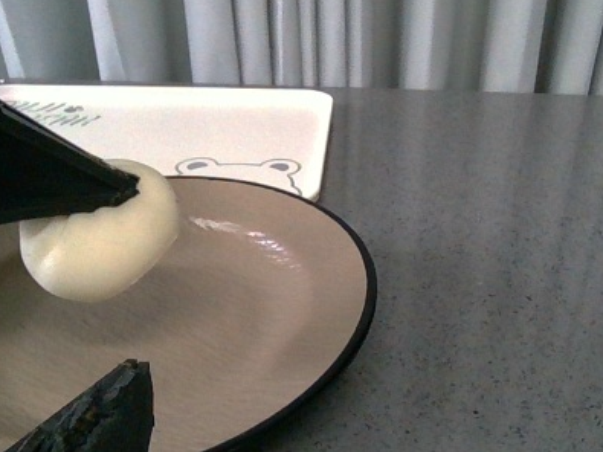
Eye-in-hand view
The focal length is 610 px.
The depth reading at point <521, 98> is 26.4 in.
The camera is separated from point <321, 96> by 25.8 in.
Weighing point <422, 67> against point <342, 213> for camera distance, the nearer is point <342, 213>.
